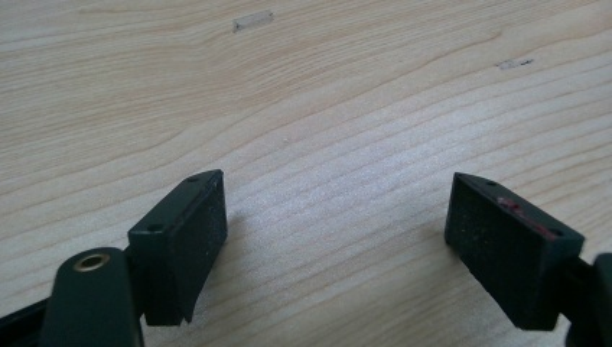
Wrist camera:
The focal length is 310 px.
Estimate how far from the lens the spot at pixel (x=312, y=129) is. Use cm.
~13 centimetres
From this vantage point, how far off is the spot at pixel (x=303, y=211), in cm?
~11 centimetres
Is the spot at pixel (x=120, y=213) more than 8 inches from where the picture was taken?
Nope
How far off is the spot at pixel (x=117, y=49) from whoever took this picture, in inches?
~6 inches
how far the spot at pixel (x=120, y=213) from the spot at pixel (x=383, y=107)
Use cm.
~11 centimetres
